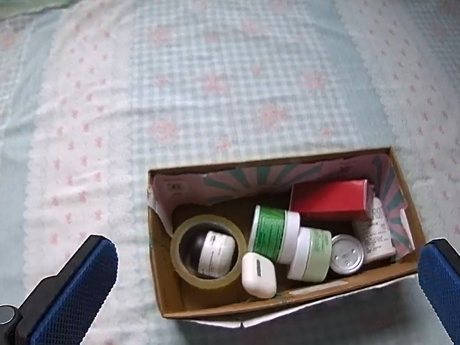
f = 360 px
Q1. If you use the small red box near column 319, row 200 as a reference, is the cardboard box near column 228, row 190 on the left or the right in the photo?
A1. Left.

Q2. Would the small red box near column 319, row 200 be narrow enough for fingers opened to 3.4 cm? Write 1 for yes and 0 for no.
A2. 0

